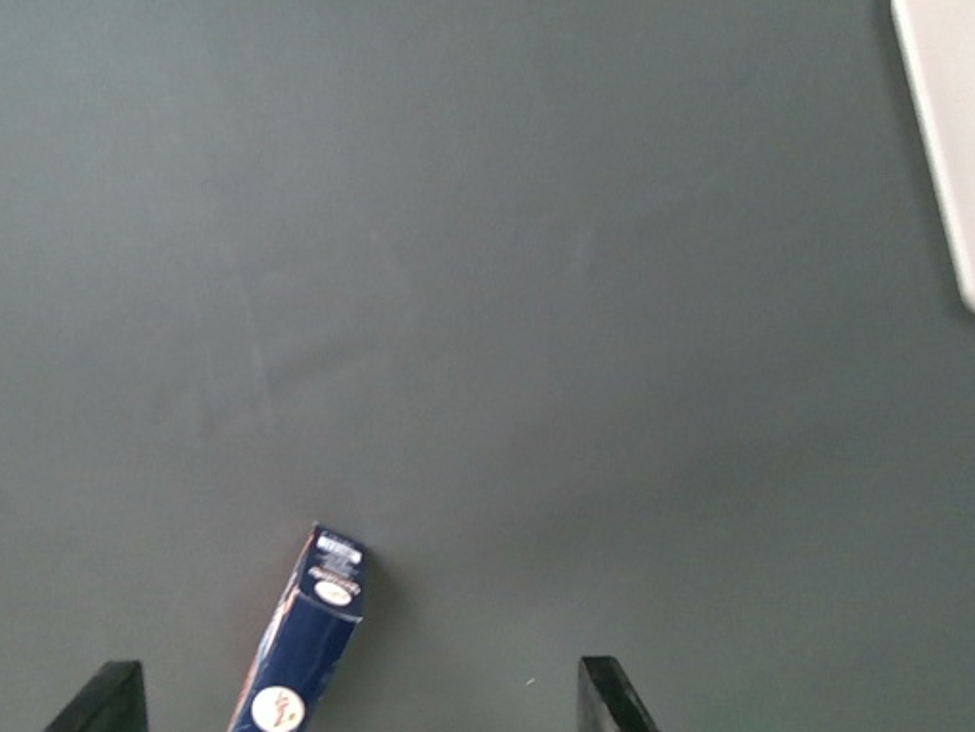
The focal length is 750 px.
What distance along the pointing axis separates the jaws from the slim navy-blue cookie box at (294, 669) (mm)?

~262 mm

As viewed from the wrist camera, by how much is the slim navy-blue cookie box at (294, 669) above or below the gripper's line (mm)?

142 mm down

How should I move, left or right, to get my gripper in line with the slim navy-blue cookie box at (294, 669)?

left

